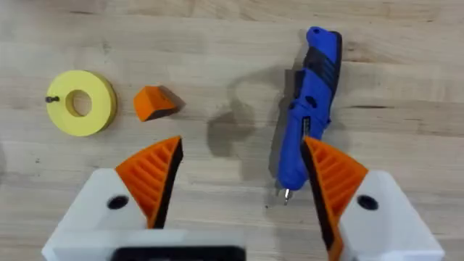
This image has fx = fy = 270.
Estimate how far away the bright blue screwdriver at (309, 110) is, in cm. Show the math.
Real size: about 20.1 cm
Edges: (294, 190), (326, 30)
Size in the image = sqrt((326 - 294)^2 + (190 - 30)^2) = 163 px
Depth = focal length * real size / size in the image = 270 * 20.1 / 163 = 33.3 cm
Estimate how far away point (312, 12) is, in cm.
34.6
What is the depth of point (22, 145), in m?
0.380
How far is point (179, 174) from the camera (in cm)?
37.9
